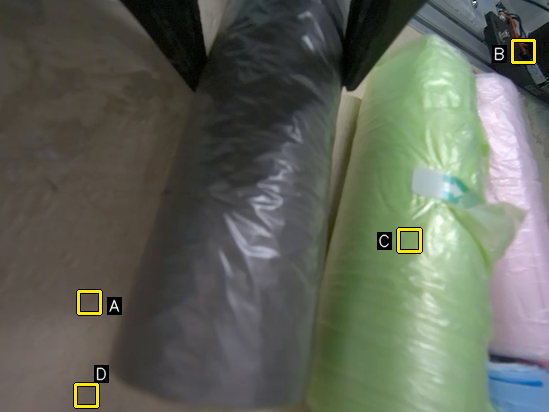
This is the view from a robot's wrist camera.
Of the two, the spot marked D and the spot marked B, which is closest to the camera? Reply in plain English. The spot marked D is closest.
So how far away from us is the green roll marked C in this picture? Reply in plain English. Estimated at 7 cm.
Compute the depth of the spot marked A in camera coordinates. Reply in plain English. Looks like 7 cm.
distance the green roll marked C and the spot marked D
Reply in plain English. Roughly 10 cm in a straight line.
